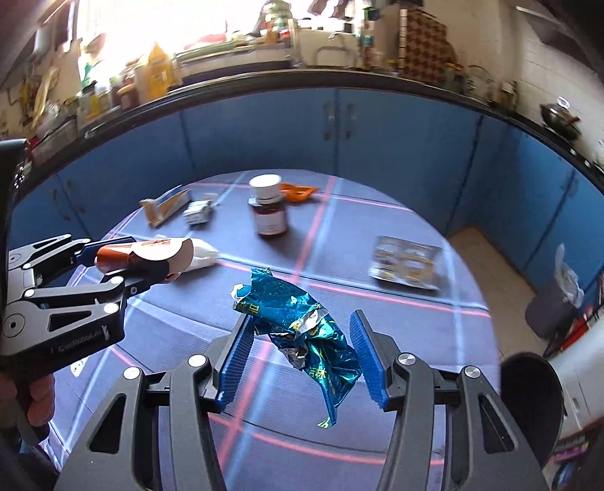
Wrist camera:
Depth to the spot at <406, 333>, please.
18.5 cm

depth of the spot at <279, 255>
25.8 cm

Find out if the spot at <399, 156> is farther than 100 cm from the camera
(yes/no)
No

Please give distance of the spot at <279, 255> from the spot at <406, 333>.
15.5 cm

